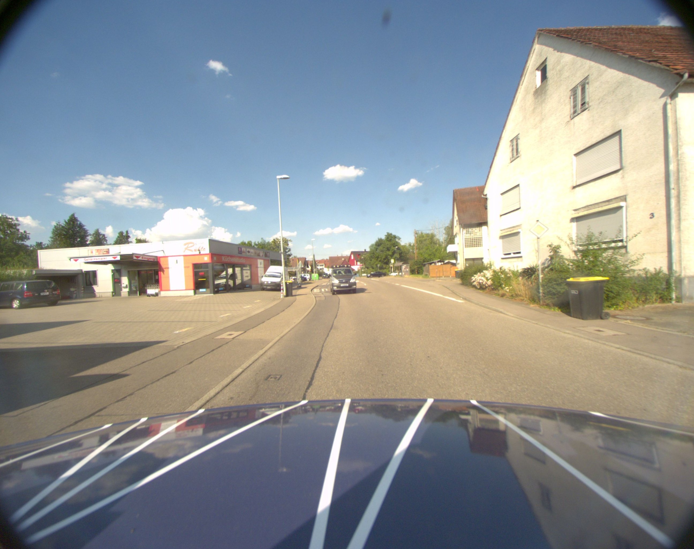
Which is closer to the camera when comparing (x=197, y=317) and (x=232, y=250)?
(x=197, y=317)

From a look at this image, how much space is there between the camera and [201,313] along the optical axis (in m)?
10.9

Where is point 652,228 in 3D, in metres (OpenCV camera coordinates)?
(9.73, -1.56, 7.81)

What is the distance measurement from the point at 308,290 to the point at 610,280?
2086cm

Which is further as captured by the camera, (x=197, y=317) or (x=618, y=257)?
(x=197, y=317)

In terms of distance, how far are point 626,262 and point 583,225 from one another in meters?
2.27

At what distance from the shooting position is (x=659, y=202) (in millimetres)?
7589

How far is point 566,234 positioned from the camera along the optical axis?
10.9 metres

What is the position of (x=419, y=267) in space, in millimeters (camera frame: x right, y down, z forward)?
(13507, -1905, 46331)

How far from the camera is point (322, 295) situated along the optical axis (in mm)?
19598

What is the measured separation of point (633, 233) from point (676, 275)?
5.93ft

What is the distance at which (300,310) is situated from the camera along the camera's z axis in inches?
444

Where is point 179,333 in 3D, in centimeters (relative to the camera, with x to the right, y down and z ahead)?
(-508, 168, 733)

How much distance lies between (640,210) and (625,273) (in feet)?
6.99

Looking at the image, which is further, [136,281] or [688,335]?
[136,281]

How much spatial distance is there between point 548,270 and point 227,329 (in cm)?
1325

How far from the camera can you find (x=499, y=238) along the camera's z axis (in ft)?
52.1

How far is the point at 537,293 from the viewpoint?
844 cm

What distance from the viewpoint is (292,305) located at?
13069 mm

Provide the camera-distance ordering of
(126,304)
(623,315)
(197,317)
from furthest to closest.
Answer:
1. (126,304)
2. (197,317)
3. (623,315)

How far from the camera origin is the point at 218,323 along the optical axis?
8.66m

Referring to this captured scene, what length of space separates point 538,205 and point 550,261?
3309 mm

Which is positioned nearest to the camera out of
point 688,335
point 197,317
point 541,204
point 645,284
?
point 688,335
